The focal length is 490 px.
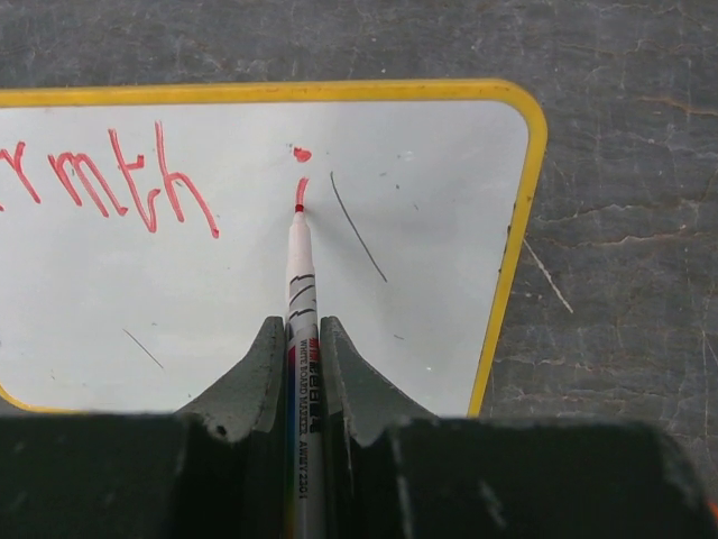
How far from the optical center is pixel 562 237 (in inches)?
12.76

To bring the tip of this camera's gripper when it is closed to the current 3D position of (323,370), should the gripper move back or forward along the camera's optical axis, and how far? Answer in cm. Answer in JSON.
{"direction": "back", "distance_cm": 4.7}

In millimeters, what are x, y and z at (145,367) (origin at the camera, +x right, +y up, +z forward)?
(-120, -55, 261)

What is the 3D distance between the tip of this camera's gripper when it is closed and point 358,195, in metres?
0.059

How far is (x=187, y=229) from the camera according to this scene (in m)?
0.199

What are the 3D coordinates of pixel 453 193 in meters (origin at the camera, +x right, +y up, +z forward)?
(0.034, 0.027, 0.180)

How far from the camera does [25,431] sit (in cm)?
3.0

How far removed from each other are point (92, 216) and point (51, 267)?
1.80 inches

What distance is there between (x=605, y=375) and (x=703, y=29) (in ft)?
0.781

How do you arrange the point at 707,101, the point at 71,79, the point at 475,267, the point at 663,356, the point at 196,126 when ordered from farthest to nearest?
the point at 71,79 → the point at 707,101 → the point at 663,356 → the point at 475,267 → the point at 196,126

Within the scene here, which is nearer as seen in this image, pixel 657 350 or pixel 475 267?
pixel 475 267

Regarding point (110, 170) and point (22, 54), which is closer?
point (110, 170)

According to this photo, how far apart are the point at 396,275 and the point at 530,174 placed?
65 millimetres

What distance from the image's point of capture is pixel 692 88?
336 millimetres

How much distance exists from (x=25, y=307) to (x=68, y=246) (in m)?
0.060

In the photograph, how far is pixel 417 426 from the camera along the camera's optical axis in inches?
1.31

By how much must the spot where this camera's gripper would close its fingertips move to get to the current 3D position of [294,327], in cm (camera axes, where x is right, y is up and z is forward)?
(-0.1, 0.3, -2.2)

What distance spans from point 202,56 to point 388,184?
26.0 centimetres

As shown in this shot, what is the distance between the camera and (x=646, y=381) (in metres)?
0.307

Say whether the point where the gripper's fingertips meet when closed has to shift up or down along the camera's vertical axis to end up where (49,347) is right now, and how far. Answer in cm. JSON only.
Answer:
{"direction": "down", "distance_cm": 2.7}

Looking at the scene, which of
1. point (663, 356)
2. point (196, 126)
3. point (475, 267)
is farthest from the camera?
point (663, 356)

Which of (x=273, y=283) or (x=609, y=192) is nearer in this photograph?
(x=273, y=283)

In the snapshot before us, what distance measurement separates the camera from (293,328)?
127mm

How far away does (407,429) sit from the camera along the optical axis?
33 mm

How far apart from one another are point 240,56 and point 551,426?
0.381 meters

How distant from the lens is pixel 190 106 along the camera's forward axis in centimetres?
16.5

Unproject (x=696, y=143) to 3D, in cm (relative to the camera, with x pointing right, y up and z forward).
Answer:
(21.4, 8.1, 33.0)
